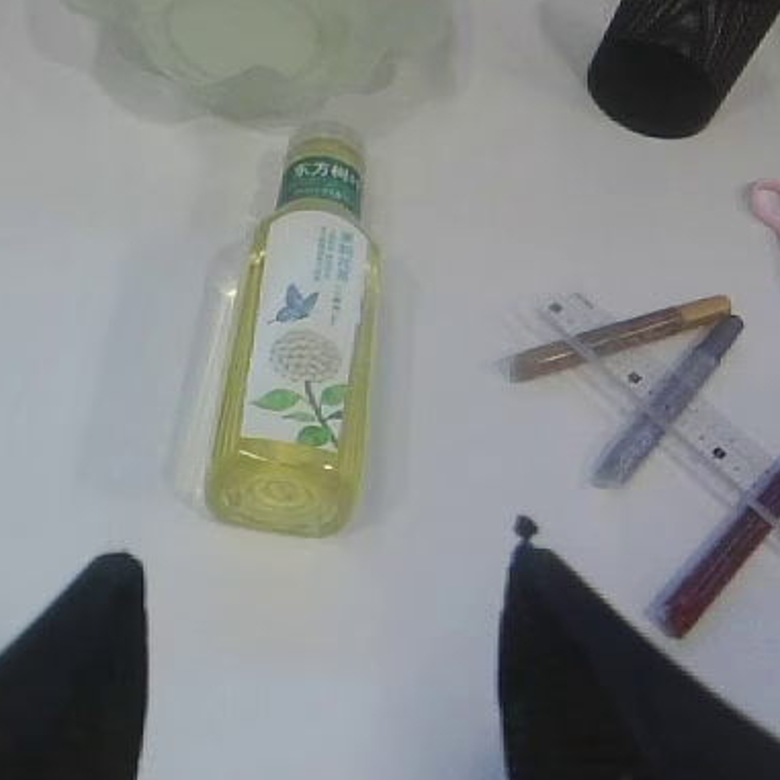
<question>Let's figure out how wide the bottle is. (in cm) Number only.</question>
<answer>5.7</answer>
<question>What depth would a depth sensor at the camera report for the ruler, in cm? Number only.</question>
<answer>46.2</answer>
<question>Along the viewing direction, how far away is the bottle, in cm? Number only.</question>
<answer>37.9</answer>
